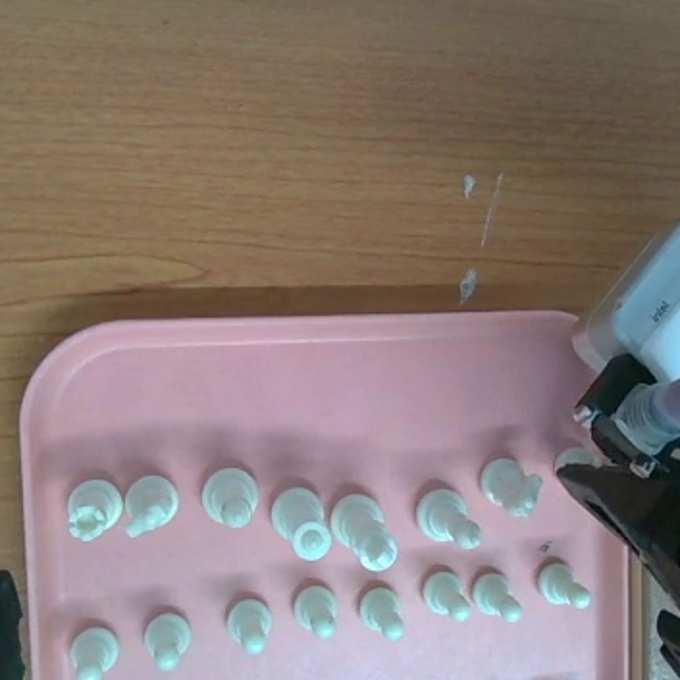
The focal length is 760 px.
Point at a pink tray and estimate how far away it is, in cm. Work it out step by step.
Position in the image: (390, 407)
Endpoints: (28, 571), (625, 558)
Size in pixels = √((625 - 28)² + (571 - 558)²) = 597 px
True size ≈ 22.2 cm
Depth = focal length · true size / size in pixels = 760 · 22.2 / 597 = 28.3 cm
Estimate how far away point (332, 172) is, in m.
0.277
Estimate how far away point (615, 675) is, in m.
0.300
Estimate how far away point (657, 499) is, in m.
0.211
